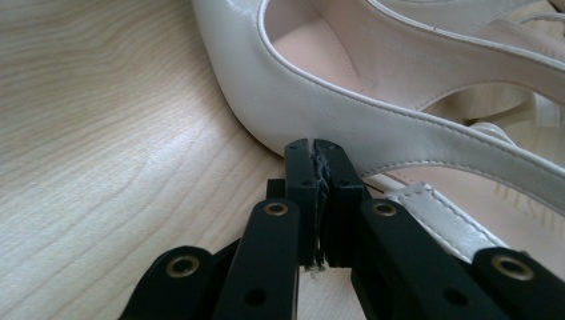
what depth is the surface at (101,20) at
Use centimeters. The depth is 11.9 centimeters.
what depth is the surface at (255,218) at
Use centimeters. The depth is 6.7 centimeters.
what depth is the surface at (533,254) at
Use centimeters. The depth is 18.5 centimeters.
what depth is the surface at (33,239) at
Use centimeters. The depth is 8.8 centimeters.
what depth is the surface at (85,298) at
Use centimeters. The depth is 8.9 centimeters.
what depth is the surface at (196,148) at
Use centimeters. The depth is 11.8 centimeters.
